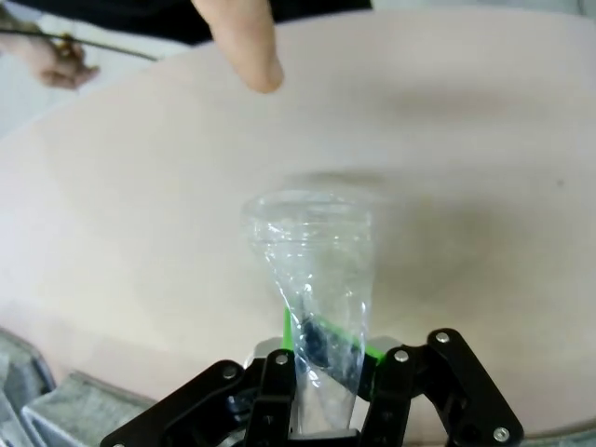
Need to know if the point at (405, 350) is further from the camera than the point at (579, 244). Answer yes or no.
No
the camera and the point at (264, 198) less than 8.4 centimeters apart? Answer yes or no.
No
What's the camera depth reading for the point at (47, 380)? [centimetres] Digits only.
35.5
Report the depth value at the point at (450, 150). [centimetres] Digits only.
15.7
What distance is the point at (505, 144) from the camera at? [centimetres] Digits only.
14.7
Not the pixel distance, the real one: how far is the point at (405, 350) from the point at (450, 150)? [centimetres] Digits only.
10.5
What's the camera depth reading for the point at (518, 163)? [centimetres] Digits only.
14.6
